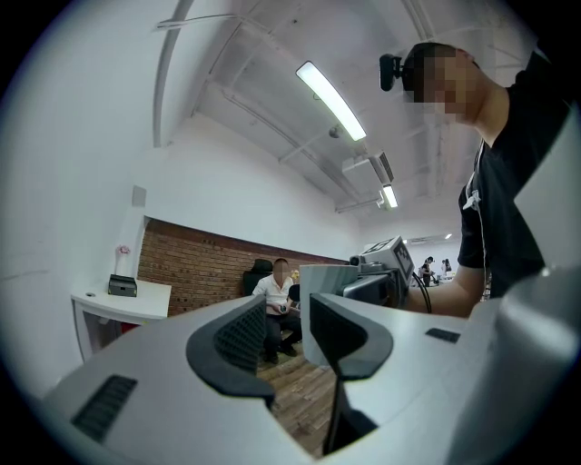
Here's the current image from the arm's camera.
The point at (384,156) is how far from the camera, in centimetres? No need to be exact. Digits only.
164
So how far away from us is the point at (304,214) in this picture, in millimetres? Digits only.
2602
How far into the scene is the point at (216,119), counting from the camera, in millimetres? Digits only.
1484
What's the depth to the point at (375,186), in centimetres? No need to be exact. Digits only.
225
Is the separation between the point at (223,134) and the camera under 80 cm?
nope
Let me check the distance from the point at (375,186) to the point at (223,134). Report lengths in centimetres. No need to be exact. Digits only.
267
